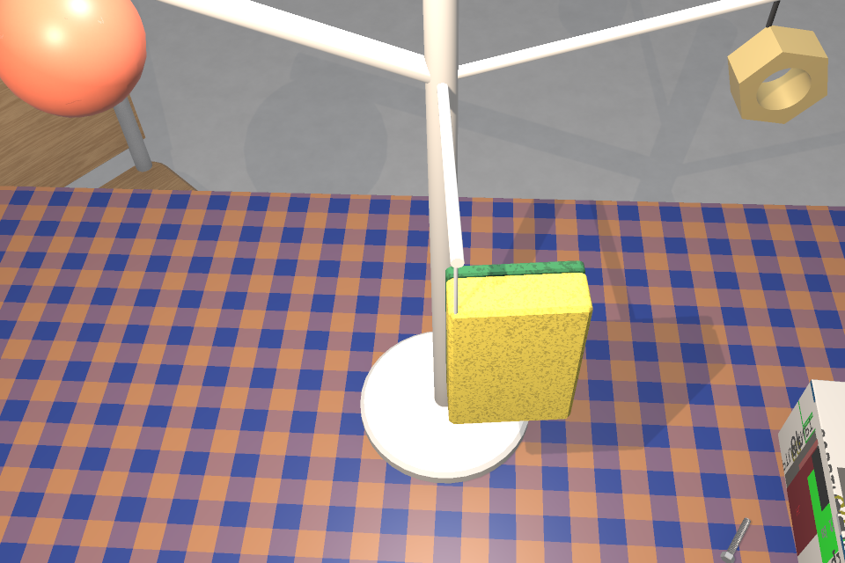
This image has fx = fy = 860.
Question: will need to grip the sponge at (x=515, y=340), how wide is it
In cm, please. Digits only.
Answer: 6

Question: How far from the bolt at (x=735, y=542) is the nut at (x=771, y=59), in cm? Digits only.
Answer: 34

Question: checking depth order, the nut at (x=771, y=59) or the bolt at (x=735, y=542) nearer the camera?
Answer: nut

